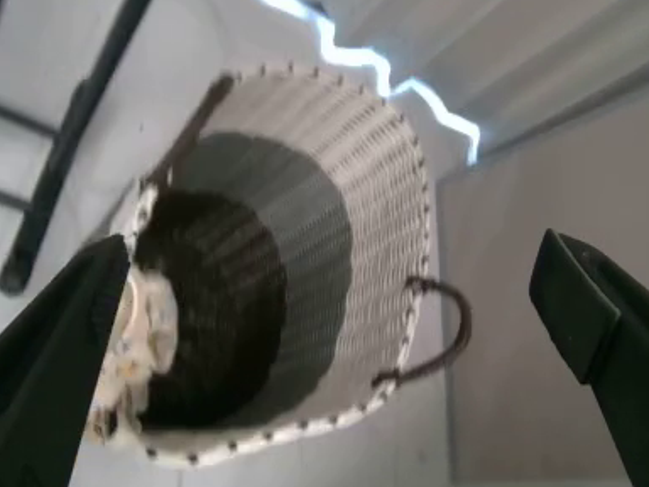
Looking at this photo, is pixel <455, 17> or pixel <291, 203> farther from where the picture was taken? pixel <455, 17>
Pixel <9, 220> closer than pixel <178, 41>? yes
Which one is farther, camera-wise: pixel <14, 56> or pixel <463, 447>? pixel <463, 447>
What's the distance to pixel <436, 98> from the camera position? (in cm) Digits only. 157
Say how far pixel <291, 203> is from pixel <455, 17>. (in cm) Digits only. 74
